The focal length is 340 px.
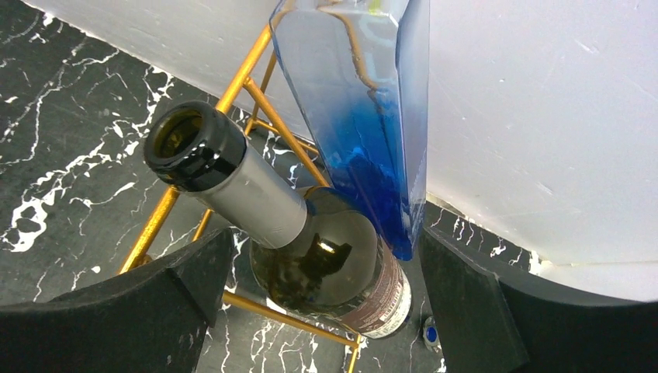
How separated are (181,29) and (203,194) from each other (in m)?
0.243

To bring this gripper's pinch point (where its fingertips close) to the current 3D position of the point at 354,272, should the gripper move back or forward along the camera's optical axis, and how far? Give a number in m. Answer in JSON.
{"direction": "forward", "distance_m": 0.019}

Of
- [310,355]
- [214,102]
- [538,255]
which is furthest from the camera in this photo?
[538,255]

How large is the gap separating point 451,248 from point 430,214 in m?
0.319

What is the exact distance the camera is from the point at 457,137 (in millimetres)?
327

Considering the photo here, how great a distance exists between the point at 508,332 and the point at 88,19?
39.8 centimetres

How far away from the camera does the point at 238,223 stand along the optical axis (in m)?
0.131

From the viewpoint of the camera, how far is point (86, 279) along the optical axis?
276mm

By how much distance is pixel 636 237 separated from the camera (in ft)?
1.160

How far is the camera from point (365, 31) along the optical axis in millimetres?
135

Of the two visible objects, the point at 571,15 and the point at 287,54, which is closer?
the point at 287,54

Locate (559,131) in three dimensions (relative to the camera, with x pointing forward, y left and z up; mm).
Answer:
(273, -189, 48)

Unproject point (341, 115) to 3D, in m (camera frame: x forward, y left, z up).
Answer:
(0.174, -0.006, 0.038)

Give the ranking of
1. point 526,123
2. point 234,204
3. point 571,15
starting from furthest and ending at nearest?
point 526,123 > point 571,15 > point 234,204

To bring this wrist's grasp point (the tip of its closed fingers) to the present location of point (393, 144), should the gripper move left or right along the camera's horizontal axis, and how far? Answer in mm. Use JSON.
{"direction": "right", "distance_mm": 36}

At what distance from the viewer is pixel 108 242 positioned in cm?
28.7

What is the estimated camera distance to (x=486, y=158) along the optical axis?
0.340 metres

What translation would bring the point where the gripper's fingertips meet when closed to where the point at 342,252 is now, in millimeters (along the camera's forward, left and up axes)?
(16, -8, -11)

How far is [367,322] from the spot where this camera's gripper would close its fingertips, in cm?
7.8

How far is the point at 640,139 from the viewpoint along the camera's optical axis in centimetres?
24.9

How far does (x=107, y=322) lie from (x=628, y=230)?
45.7 cm

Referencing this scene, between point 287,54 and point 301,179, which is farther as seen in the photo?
point 301,179

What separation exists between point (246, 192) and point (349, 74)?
7.3 centimetres

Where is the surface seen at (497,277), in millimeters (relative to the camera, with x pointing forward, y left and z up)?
(84, -42, -22)

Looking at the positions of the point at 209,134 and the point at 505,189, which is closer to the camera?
the point at 209,134

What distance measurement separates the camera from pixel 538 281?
0.272 feet

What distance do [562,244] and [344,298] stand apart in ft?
1.288
